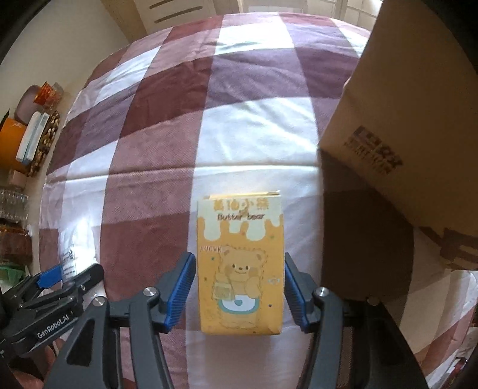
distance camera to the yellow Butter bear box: 3.7 inches.
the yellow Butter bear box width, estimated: 1.8 inches.
